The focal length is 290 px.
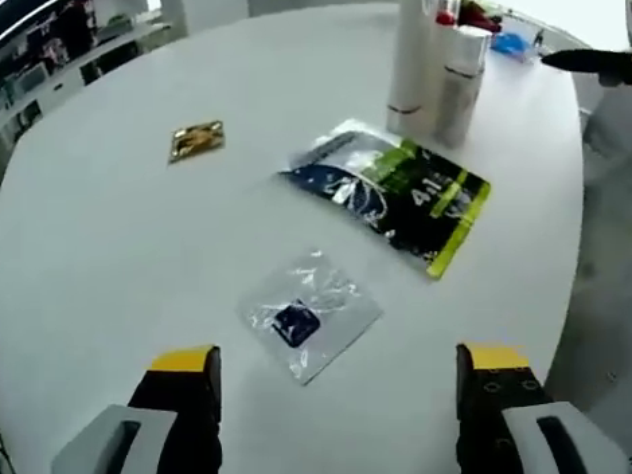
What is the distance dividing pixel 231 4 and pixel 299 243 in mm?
2962

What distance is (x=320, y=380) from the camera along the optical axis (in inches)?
5.42

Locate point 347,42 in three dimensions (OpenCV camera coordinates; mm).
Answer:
(65, -428, 518)

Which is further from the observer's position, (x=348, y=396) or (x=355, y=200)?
(x=355, y=200)

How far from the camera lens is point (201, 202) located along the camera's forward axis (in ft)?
0.726

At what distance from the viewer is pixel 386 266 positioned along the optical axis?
178mm

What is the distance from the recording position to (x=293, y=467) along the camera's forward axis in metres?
0.108

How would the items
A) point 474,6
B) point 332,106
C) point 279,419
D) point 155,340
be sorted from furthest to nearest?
point 474,6, point 332,106, point 155,340, point 279,419

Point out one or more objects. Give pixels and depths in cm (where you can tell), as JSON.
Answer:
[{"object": "clear packet", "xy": [309, 313]}, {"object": "gold sachet", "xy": [196, 140], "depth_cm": 27.8}, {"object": "dark-green sachet", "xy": [404, 192], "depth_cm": 21.2}]

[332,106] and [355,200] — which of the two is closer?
[355,200]

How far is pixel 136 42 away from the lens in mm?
1809

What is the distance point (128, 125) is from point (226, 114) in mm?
173

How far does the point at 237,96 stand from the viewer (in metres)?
0.347

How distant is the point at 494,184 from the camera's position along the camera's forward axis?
22.3 centimetres

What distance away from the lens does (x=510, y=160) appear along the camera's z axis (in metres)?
0.247

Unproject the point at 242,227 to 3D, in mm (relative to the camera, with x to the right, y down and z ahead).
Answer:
(-53, -7, 202)

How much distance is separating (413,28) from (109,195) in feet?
1.061

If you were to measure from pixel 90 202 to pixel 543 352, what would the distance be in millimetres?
418
